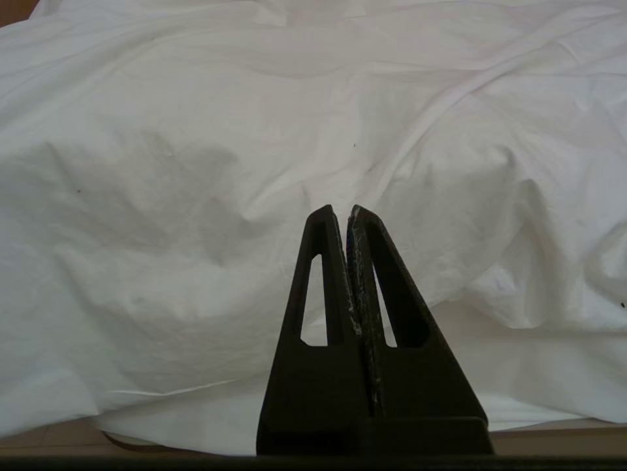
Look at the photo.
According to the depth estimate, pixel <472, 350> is 37 cm from the camera.
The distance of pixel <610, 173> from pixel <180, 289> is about 32 cm.
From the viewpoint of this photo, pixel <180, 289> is 32 cm away.
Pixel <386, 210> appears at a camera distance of 28 cm.
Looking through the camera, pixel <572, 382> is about 37 cm away.
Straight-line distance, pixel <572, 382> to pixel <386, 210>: 25 cm.
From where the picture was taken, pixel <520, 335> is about 36 cm away.
